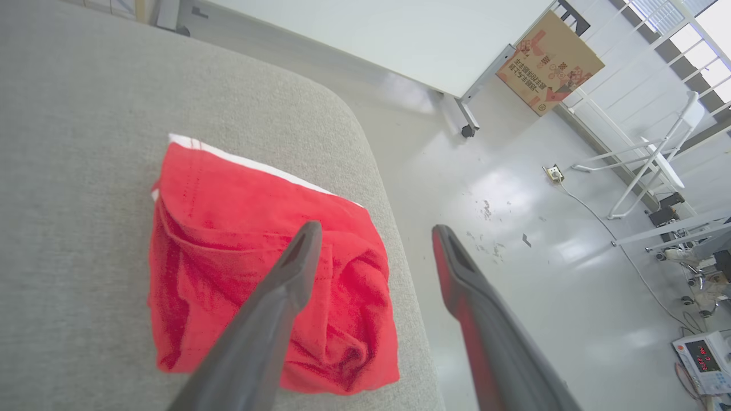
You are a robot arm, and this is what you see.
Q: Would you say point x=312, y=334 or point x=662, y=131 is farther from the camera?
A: Point x=662, y=131
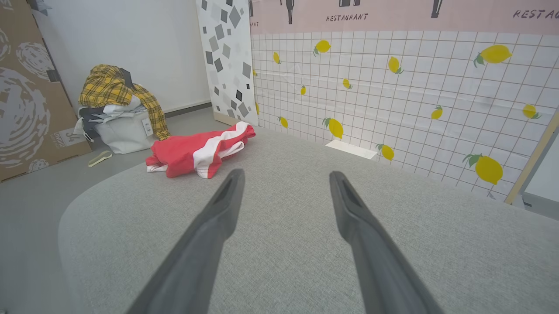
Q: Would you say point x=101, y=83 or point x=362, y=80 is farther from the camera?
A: Point x=101, y=83
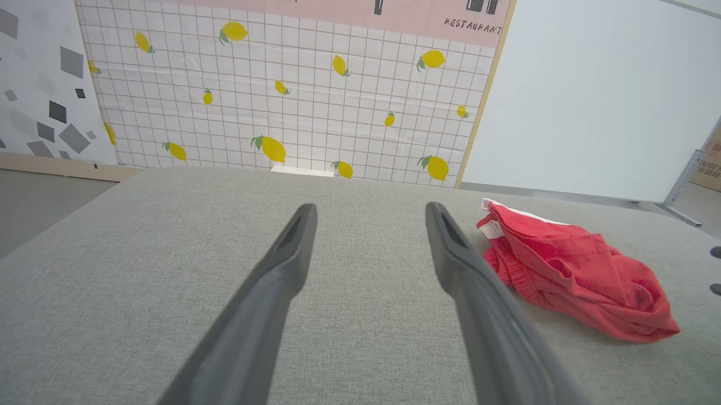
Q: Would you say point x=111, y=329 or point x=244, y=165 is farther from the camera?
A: Point x=244, y=165
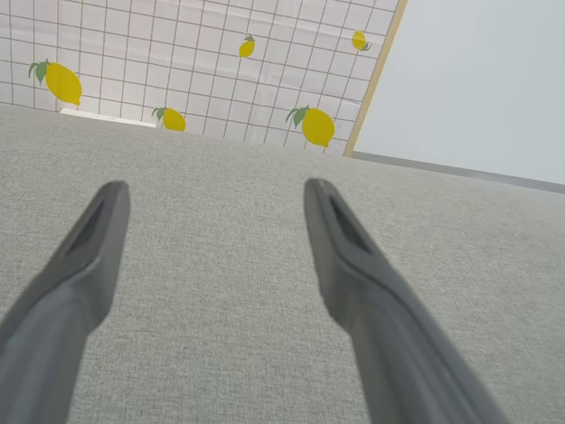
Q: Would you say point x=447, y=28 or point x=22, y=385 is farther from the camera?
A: Point x=447, y=28
